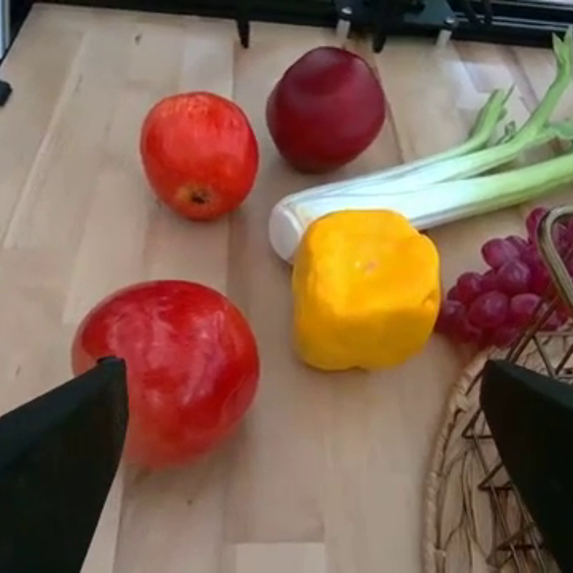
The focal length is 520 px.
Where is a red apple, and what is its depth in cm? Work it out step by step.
Position in the image: (166, 366)
Edges: (124, 288), (219, 441)
Size in the image = sqrt((219 - 124)^2 + (441 - 288)^2) = 180 px
Actual size: about 7.6 cm
Depth = focal length * actual size / size in the image = 520 * 7.6 / 180 = 22.0 cm
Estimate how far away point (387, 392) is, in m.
0.279
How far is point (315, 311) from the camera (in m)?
0.237
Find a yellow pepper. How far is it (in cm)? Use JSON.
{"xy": [365, 290], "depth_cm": 23.2}
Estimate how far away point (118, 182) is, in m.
0.357
